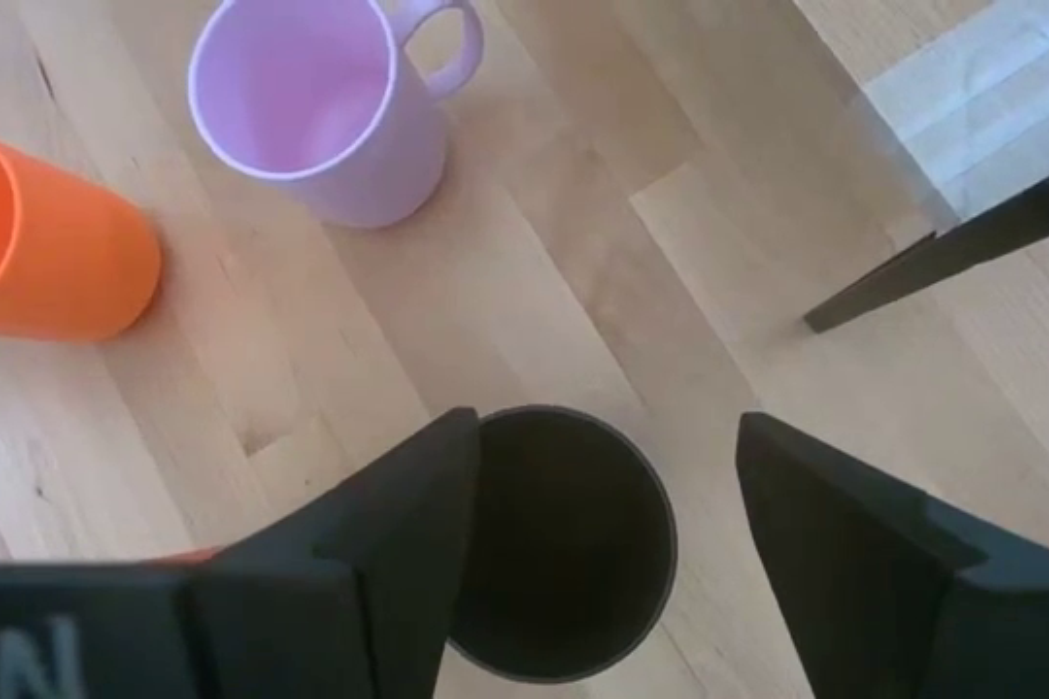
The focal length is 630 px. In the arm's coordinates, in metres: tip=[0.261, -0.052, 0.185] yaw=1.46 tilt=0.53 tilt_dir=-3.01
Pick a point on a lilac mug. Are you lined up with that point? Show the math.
Lilac mug: pixel (317, 117)
Going straight down, the gripper lands at: (633, 453)
Error right in the picture ~ -0.155 m
Error up in the picture ~ 0.168 m
Picture right, in the arm's axes = (cos(yaw), sin(yaw)) = (cos(1.46), sin(1.46)) = (0.111, 0.994)
Picture up, in the arm's axes = (-sin(yaw), cos(yaw)) = (-0.994, 0.111)
Move = error right * picture right + error up * picture up = -0.155 * (0.111, 0.994) + 0.168 * (-0.994, 0.111) = (-0.184, -0.135) m
New position = tip + move = (0.261, -0.052) + (-0.184, -0.135) = (0.077, -0.187) m
Distance to move = sqrt((-0.184)**2 + (-0.135)**2) = 0.228 m
Lined up (within 0.02 m)? 0.228 >= 0.02, so no
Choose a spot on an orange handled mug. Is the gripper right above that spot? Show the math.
Orange handled mug: pixel (45, 251)
Going straight down, the gripper lands at: (633, 453)
Error right in the picture ~ -0.241 m
Error up in the picture ~ 0.083 m
Picture right, in the arm's axes = (cos(yaw), sin(yaw)) = (cos(1.46), sin(1.46)) = (0.111, 0.994)
Picture up, in the arm's axes = (-sin(yaw), cos(yaw)) = (-0.994, 0.111)
Move = error right * picture right + error up * picture up = -0.241 * (0.111, 0.994) + 0.083 * (-0.994, 0.111) = (-0.109, -0.230) m
New position = tip + move = (0.261, -0.052) + (-0.109, -0.230) = (0.152, -0.282) m
Distance to move = sqrt((-0.109)**2 + (-0.230)**2) = 0.255 m
Lined up (within 0.02 m)? 0.255 >= 0.02, so no
